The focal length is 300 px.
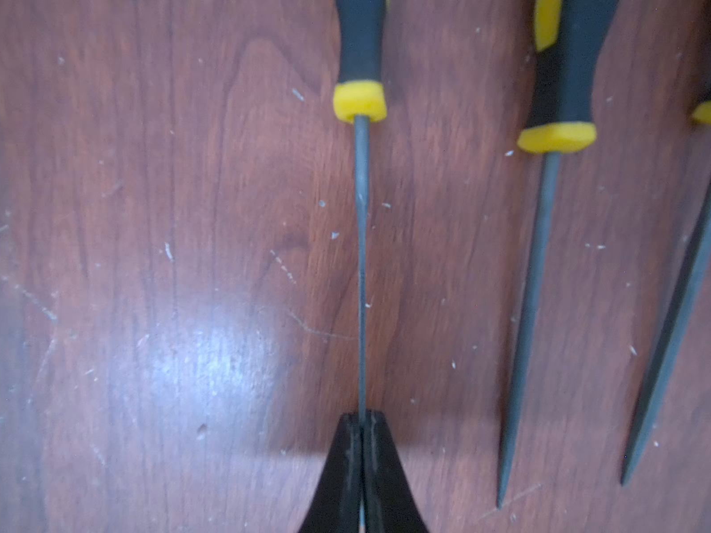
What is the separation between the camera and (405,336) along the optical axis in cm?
9.4

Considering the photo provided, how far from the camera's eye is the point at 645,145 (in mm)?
84

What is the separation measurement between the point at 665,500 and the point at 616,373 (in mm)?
58

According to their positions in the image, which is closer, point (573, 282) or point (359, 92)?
point (359, 92)

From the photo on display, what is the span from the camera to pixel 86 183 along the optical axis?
0.084 metres

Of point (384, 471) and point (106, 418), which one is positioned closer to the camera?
point (384, 471)

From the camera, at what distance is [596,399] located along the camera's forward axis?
10.1 centimetres

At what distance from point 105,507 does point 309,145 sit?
5.15 inches

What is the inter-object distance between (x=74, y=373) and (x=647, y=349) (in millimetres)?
184

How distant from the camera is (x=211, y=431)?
0.327ft

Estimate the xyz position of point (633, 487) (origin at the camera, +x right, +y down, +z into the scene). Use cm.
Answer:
(10.4, 7.7, 10.9)

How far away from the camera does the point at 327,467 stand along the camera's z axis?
74 mm

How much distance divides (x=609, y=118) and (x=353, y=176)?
7.5 centimetres

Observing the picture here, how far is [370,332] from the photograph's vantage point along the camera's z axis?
9.4 centimetres

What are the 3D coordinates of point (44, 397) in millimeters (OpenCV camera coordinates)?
(-96, 38, 96)

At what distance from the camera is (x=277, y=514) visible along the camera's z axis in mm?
107
